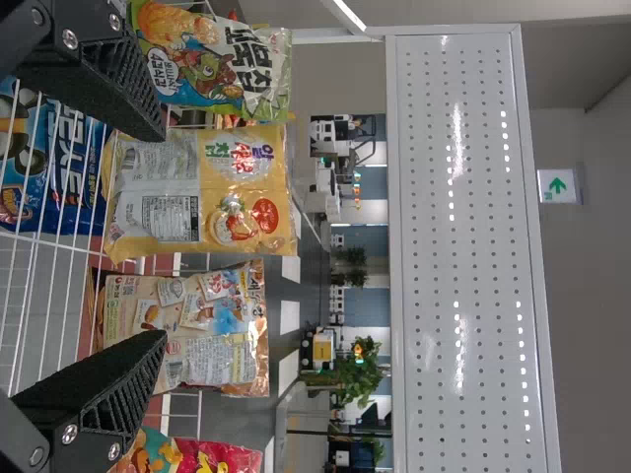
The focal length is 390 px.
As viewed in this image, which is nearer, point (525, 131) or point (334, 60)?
point (525, 131)

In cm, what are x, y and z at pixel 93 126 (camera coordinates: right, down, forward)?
(-28.7, -13.7, 48.8)

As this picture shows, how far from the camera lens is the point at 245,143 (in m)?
0.51

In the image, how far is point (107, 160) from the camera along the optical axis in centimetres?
48.8

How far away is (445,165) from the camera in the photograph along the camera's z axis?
520 millimetres

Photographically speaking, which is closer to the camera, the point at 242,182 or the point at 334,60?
the point at 242,182

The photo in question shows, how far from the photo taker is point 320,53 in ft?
6.58

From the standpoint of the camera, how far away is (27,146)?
45.1cm

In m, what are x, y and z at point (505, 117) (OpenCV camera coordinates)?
(0.253, -0.160, 0.528)

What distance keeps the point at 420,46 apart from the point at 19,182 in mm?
547

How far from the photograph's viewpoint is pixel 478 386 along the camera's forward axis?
468 mm

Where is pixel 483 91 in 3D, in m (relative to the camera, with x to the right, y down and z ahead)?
(0.227, -0.200, 0.537)

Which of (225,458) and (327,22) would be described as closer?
(225,458)

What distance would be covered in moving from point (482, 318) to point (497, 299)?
0.103 ft

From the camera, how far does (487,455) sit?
45.3 cm

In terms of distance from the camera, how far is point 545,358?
1.523 feet

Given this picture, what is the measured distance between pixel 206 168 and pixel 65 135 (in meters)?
0.17

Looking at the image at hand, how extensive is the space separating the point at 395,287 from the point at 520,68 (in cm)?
35.7

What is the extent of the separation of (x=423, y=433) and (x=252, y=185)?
0.37 m

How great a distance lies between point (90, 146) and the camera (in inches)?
19.25

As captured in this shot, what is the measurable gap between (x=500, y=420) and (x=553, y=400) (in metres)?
0.07
